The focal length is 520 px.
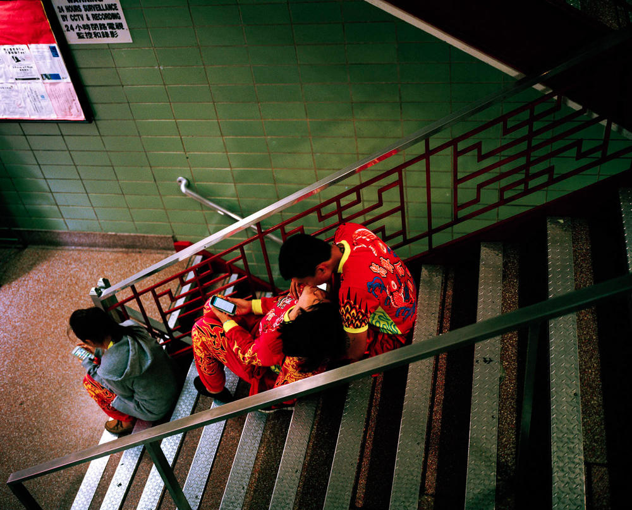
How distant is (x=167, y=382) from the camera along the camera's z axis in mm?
3668

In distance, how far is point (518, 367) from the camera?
2639 millimetres

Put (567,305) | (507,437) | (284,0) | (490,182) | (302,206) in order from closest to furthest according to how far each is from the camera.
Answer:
(567,305), (507,437), (490,182), (284,0), (302,206)

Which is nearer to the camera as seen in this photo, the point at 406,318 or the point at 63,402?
the point at 406,318

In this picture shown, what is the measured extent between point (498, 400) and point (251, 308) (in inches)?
60.6

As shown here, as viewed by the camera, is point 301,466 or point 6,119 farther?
point 6,119

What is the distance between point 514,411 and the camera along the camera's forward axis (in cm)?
249

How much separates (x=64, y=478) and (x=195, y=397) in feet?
3.63

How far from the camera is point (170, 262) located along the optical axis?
11.5 feet

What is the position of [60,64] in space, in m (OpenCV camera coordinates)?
(-2.09, -1.56, 4.30)

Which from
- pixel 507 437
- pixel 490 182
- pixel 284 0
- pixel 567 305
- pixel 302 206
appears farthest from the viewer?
pixel 302 206

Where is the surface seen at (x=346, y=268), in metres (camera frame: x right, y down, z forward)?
(0.15, 0.07, 2.61)

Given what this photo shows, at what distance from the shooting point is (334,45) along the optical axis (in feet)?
12.3

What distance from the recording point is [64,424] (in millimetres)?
4113

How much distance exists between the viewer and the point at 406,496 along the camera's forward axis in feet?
7.88

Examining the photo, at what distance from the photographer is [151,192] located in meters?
4.90

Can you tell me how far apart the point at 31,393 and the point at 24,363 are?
0.36m

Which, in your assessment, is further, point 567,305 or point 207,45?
point 207,45

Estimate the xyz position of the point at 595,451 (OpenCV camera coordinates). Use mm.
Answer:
(1139, 801, 2137)

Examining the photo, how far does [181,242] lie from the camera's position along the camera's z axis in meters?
5.18

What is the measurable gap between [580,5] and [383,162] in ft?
5.57

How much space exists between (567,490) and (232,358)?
1.87 m

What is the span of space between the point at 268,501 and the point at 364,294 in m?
1.29
